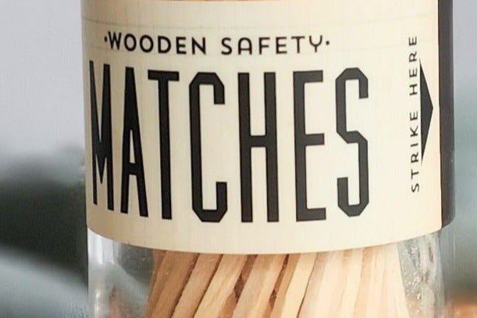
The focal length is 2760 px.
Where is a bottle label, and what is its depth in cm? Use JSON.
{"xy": [268, 120], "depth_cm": 26.0}
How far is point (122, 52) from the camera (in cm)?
26.4
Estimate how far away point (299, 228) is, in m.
0.260
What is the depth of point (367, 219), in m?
0.263
